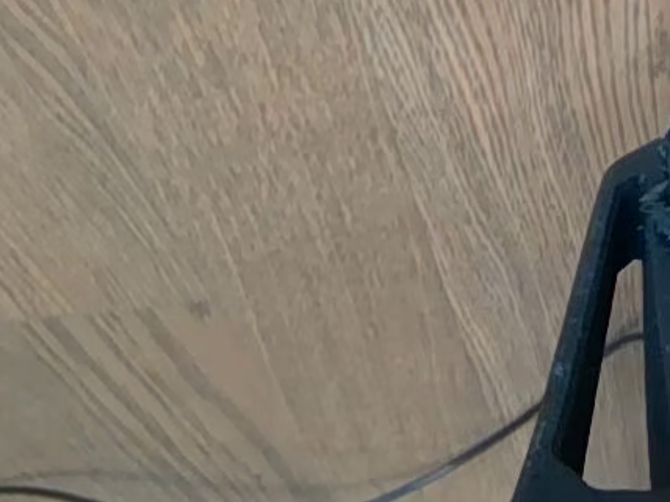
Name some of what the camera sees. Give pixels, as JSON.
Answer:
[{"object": "black cable", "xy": [50, 496]}]

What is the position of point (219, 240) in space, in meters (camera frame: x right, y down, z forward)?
(-0.058, -0.006, 0.575)

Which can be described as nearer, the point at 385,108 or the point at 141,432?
the point at 385,108

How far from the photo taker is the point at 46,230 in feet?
1.930

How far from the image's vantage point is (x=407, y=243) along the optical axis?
1.832 feet

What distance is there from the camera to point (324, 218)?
0.553 m

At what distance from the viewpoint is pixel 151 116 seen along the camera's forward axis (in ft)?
1.707

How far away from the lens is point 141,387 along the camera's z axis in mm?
681

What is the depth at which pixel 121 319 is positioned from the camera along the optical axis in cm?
63.5

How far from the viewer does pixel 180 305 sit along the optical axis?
619mm

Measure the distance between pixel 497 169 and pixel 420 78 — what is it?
0.067m

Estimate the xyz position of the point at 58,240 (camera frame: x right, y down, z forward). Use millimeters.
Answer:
(-142, -6, 591)

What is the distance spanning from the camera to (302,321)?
616 millimetres

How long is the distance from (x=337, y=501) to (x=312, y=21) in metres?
0.404

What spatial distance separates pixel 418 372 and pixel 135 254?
0.181 meters

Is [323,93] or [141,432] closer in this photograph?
[323,93]

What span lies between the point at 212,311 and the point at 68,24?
196 mm
